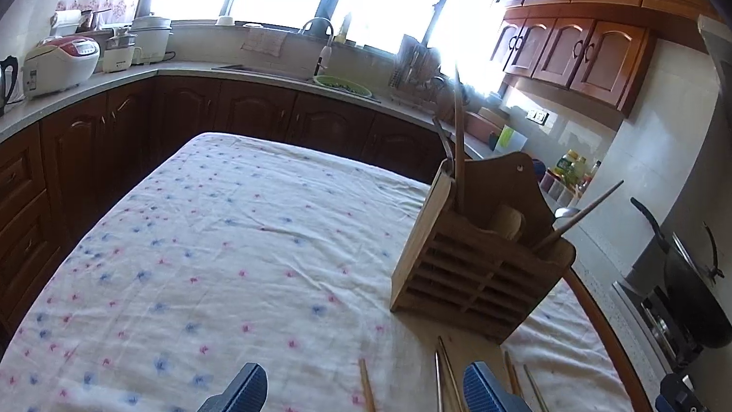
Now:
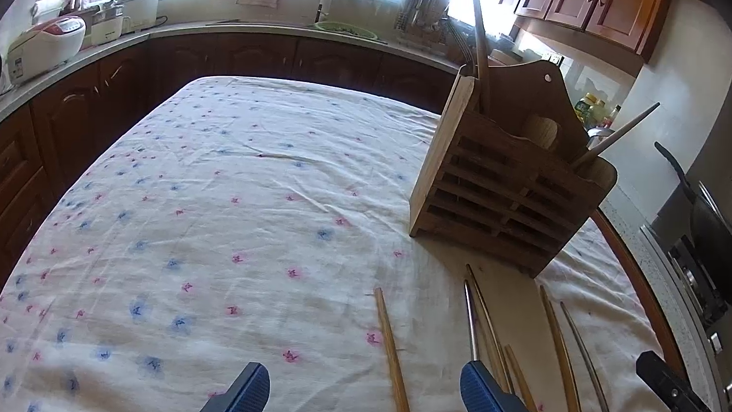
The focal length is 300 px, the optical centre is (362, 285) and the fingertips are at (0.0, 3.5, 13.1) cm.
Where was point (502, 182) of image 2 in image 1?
[471, 268]
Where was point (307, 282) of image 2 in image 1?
[303, 351]
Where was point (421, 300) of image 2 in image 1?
[398, 368]
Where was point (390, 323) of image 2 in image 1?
[371, 387]
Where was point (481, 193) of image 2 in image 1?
[452, 277]
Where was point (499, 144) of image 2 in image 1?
[469, 238]
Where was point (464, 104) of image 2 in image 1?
[440, 205]
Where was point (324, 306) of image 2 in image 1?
[317, 372]
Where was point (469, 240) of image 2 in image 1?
[442, 315]
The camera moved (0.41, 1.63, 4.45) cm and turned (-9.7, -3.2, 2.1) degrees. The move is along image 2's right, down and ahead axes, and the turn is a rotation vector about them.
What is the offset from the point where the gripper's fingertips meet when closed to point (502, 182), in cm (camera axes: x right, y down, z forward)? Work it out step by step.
Match in image 1: (471, 268)
Lens distortion: too large to triangulate
Depth ≈ 19.7 cm
Right of the camera ≈ 10.5 cm
Down from the camera ≈ -7.7 cm
From the fingertips = (right, down, depth) - fingertips = (10.5, -7.7, 19.7) - (0.0, 3.5, 13.1) = (10.5, -11.2, 6.6) cm
Is that point where the fingertips would close? no
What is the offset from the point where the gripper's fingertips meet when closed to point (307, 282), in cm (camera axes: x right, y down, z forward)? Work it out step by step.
Match in image 1: (303, 351)
Lens distortion: too large to triangulate
Depth ≈ 18.9 cm
Right of the camera = (x - centre x) * depth / focal length = (307 - 362) * 18.9 / 300 = -3.5 cm
Down from the camera = (y - centre y) * depth / focal length = (282 - 285) * 18.9 / 300 = -0.2 cm
From the fingertips = (right, down, depth) - fingertips = (-3.5, -0.2, 18.9) - (0.0, 3.5, 13.1) = (-3.5, -3.7, 5.8) cm
Is that point where the fingertips would close? no
